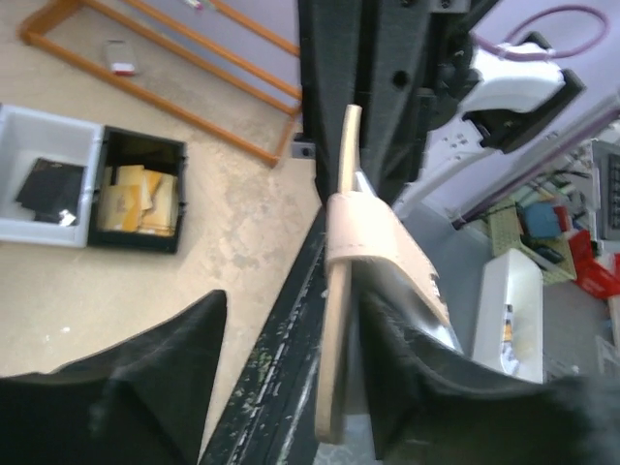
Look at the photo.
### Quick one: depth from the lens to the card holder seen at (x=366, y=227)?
~10.5 cm

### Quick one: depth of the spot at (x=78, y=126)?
~54.5 cm

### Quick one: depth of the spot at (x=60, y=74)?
~66.1 cm

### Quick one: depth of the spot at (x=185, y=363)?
~9.7 cm

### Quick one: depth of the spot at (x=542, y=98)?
~43.4 cm

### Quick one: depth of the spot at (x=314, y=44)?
~16.6 cm

